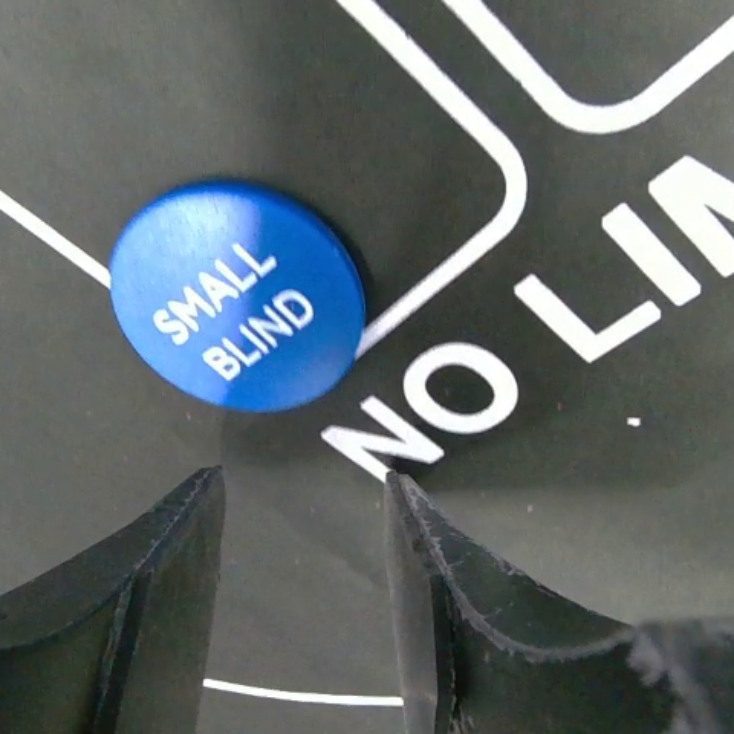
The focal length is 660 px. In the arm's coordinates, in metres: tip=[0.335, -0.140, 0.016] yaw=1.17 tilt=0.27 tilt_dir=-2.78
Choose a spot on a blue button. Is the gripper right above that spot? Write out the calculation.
Blue button: pixel (236, 279)
Going straight down, the gripper lands at: (309, 463)
Error right in the picture: about -0.011 m
Error up in the picture: about 0.050 m
Picture right, in the arm's axes = (cos(yaw), sin(yaw)) = (cos(1.17), sin(1.17)) = (0.390, 0.921)
Picture up, in the arm's axes = (-sin(yaw), cos(yaw)) = (-0.921, 0.390)
Move = error right * picture right + error up * picture up = -0.011 * (0.390, 0.921) + 0.050 * (-0.921, 0.390) = (-0.050, 0.009) m
Goal = tip + move = (0.335, -0.140) + (-0.050, 0.009) = (0.285, -0.131) m
Length of the move = sqrt((-0.050)^2 + 0.009^2) = 0.051 m
Lined up (within 0.02 m)? 0.051 >= 0.02, so no
